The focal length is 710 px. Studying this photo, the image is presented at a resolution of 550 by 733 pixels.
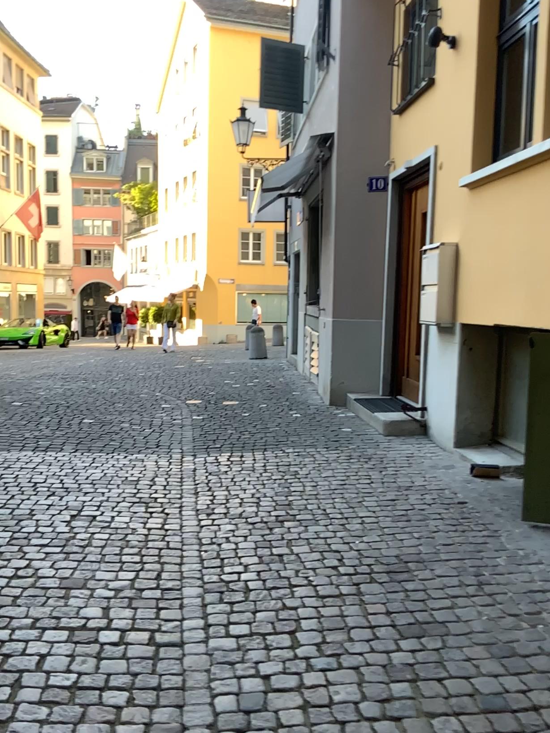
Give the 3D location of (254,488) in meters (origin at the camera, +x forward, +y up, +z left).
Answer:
(4.73, -0.81, 0.14)

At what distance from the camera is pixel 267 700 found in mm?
2261

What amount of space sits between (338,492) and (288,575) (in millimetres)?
1424

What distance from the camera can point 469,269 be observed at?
16.2 feet

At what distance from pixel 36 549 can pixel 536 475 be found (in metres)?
2.63

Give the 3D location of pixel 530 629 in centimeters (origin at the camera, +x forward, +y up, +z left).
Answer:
(272, -99, -96)

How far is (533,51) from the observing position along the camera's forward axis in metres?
4.24

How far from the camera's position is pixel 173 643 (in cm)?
261

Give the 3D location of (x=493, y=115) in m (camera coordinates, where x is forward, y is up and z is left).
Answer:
(4.60, 1.61, -1.40)

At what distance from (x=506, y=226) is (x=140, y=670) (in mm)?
3453

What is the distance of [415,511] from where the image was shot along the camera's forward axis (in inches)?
164

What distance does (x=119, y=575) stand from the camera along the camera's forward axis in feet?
10.5

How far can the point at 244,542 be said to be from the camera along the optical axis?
3.70 metres

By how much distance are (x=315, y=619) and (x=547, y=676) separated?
2.80ft

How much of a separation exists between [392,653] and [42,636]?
126 cm

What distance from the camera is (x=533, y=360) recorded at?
3.91 meters

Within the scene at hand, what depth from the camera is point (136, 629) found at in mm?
2700

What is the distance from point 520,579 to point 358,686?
3.89 feet
